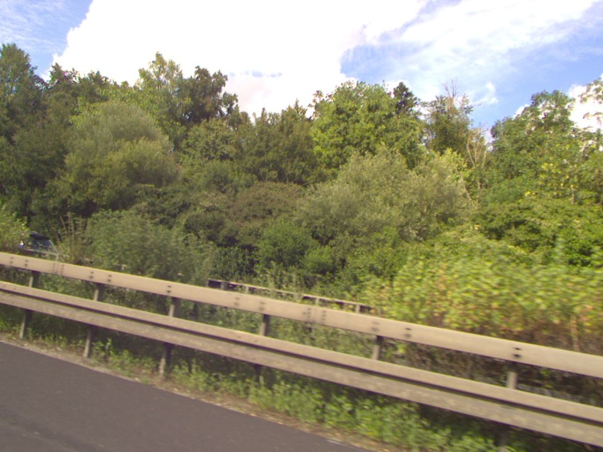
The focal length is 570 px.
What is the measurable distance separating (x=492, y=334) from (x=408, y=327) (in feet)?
2.58

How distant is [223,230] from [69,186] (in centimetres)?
963

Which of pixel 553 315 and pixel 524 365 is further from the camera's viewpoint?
pixel 553 315

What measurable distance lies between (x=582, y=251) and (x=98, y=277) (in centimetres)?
1965

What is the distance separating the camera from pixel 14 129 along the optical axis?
41226mm

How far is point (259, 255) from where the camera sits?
2750 centimetres

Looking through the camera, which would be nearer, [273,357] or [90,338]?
[273,357]

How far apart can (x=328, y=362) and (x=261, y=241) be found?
21.2m

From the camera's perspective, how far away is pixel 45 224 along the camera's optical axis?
33.5m

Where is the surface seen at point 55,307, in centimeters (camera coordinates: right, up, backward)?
(-342, -109, -758)

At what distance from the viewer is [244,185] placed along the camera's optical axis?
35852 millimetres

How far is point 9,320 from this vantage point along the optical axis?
8.57 meters

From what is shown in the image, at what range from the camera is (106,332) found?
797 centimetres

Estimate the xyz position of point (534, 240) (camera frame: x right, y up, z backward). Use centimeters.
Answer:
(972, -64, -2601)

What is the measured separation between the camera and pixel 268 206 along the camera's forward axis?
97.1 ft

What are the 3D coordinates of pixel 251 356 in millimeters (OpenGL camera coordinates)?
(-564, -1400, -6337)

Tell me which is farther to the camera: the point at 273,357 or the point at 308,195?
the point at 308,195

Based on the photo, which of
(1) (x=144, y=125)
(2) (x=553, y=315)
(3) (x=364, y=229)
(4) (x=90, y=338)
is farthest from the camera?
(1) (x=144, y=125)

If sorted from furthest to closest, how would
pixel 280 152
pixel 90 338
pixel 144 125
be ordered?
pixel 280 152 → pixel 144 125 → pixel 90 338

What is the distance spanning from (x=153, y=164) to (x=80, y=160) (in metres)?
4.25

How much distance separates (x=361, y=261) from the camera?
86.4ft

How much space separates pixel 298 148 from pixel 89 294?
29.6 m

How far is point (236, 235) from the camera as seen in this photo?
2788cm
